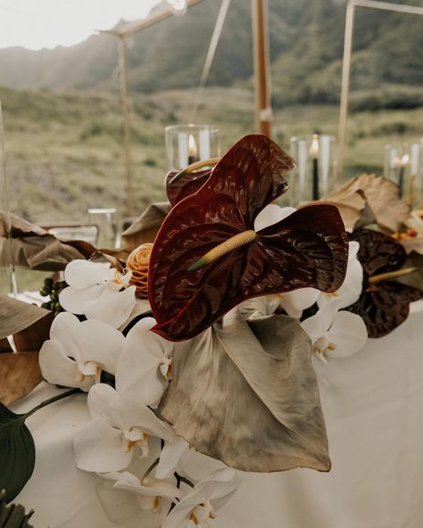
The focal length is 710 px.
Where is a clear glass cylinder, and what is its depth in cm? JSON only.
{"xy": [312, 168], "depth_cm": 143.7}
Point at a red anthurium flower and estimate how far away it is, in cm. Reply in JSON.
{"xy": [246, 249], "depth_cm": 60.5}
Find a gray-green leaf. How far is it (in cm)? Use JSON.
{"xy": [249, 395], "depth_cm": 57.8}
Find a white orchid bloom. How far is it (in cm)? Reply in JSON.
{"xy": [115, 431], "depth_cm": 63.1}
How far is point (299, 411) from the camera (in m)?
0.57
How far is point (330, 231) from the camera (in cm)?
60.9
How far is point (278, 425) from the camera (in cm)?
56.2
